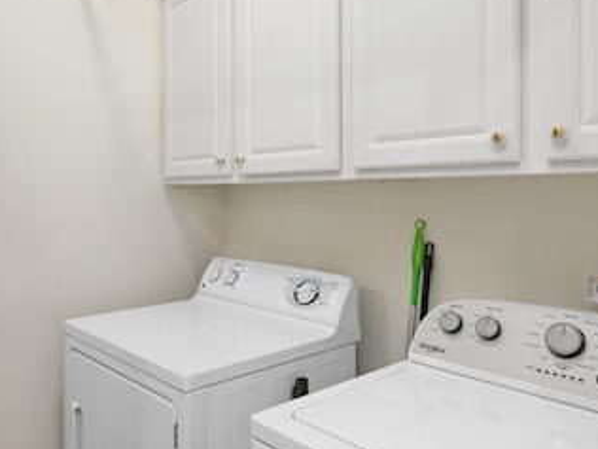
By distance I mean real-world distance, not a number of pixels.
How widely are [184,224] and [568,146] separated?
152 centimetres

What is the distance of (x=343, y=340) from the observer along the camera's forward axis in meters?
1.67

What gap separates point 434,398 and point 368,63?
2.70 ft

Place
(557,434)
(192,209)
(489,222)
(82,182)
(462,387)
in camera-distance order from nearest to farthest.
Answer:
(557,434), (462,387), (489,222), (82,182), (192,209)

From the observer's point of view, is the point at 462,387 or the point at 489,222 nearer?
the point at 462,387

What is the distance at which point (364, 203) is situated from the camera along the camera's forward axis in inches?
73.3

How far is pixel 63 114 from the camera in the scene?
1.82 m

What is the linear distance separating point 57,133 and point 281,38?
87 centimetres

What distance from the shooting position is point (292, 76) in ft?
5.18

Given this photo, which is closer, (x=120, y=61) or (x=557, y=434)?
(x=557, y=434)

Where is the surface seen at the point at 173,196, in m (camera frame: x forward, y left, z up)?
(2.18, 0.53, 0.12)

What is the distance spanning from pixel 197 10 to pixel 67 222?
916 millimetres

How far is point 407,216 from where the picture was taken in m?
1.76

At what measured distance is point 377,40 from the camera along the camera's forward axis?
1.37 meters

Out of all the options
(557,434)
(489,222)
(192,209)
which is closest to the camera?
(557,434)

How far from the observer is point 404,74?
133 centimetres

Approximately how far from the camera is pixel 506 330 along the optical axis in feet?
4.47

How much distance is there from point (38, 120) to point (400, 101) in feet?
4.03

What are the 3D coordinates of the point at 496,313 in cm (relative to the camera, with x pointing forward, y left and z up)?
(139, -47, -21)

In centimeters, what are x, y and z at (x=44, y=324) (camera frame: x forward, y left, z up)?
(182, 91, -35)

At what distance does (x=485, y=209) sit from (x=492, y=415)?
0.61 m

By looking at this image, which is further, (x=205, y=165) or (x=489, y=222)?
(x=205, y=165)

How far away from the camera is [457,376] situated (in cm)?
140
